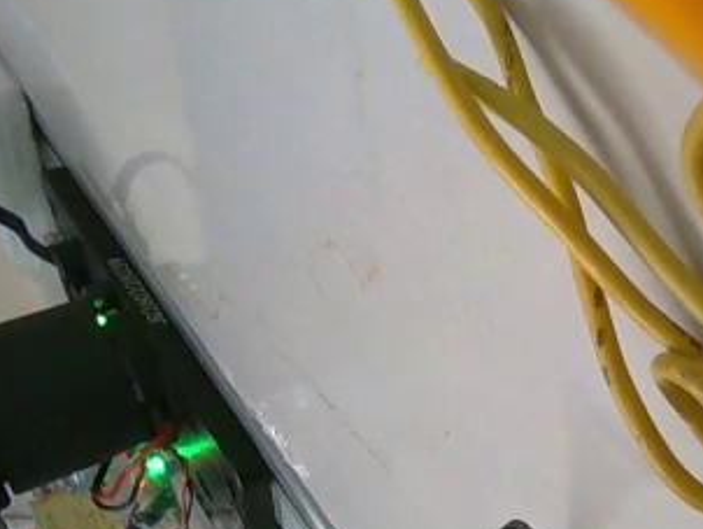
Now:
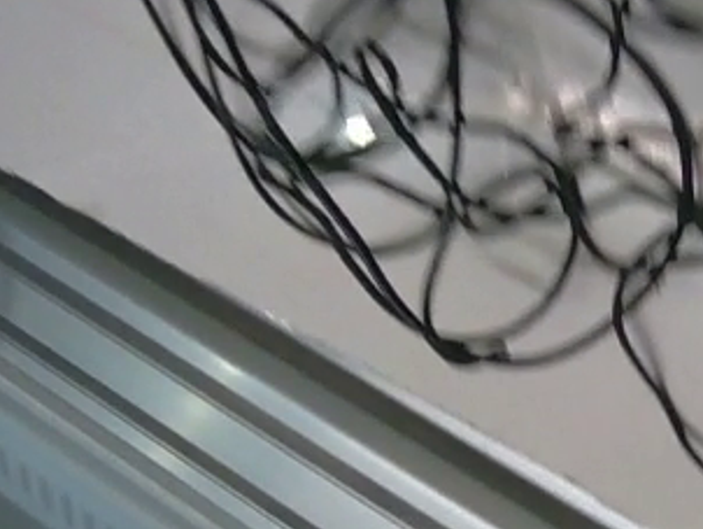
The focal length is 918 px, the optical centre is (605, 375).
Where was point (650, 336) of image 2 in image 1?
out of view
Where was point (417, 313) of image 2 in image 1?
out of view
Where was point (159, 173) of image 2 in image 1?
out of view
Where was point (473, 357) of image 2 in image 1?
out of view
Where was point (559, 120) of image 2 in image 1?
out of view
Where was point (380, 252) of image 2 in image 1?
out of view
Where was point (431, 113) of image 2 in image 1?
out of view
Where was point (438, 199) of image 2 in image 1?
out of view
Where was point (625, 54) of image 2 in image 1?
out of view
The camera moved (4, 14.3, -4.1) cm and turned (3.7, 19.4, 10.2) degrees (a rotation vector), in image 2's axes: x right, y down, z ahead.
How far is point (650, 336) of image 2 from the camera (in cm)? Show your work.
In image 1: out of view, so can't triangulate
Depth by eye ≈ 16.9 cm
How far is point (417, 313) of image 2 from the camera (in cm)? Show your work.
In image 1: out of view, so can't triangulate
Depth by eye ≈ 19.5 cm
